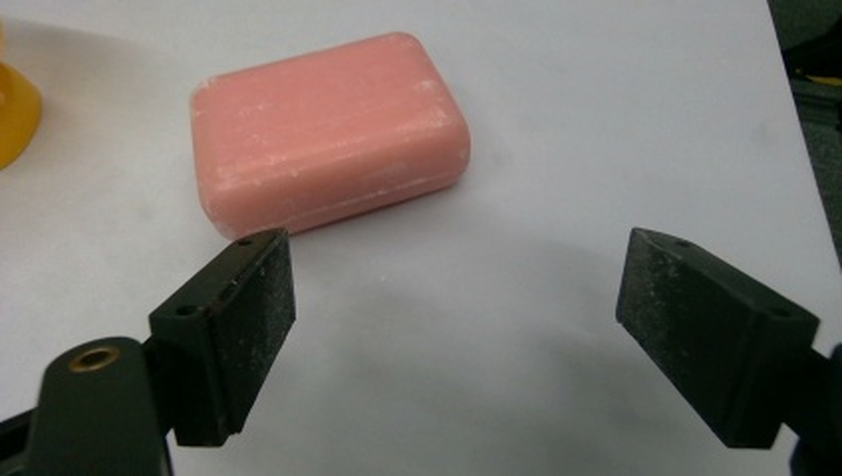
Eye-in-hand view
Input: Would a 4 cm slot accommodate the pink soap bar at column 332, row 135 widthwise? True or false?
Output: False.
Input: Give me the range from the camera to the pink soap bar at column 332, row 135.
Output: Approximately 11.9 cm.
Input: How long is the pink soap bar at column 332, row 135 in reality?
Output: Best guess, 7.4 cm.
